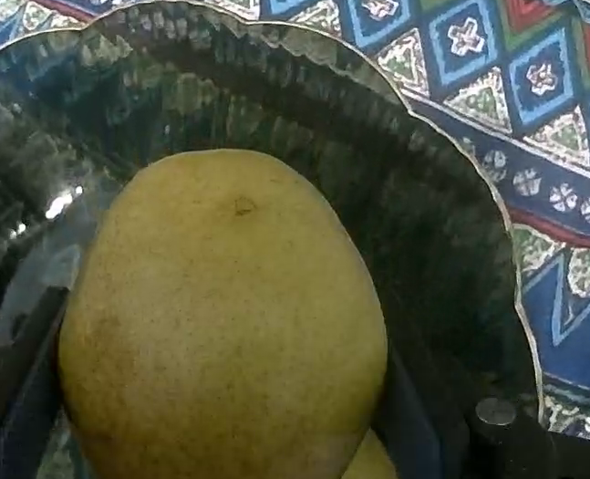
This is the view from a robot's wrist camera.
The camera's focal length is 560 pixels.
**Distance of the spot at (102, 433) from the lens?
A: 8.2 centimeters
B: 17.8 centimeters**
A

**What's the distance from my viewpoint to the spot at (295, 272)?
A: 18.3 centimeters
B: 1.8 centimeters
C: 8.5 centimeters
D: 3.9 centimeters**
C

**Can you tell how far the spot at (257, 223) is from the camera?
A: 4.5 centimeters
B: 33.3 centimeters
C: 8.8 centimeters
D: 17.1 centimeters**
C

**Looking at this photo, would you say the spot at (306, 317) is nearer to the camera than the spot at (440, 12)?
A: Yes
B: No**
A

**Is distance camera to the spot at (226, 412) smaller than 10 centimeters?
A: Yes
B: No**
A

